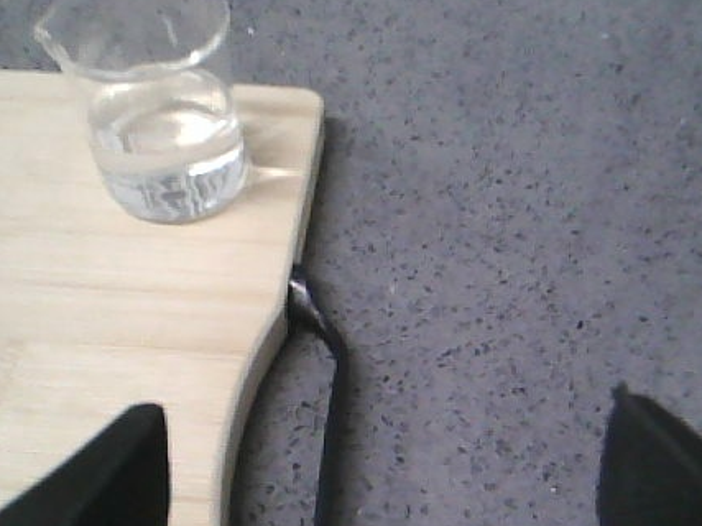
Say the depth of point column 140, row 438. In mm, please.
101 millimetres
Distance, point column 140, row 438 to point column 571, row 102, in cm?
25.5 centimetres
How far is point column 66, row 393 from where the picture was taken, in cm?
21.3 centimetres
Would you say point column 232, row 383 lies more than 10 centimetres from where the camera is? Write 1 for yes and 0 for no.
1
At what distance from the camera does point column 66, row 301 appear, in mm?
232 millimetres
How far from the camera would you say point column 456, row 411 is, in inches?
8.9 inches
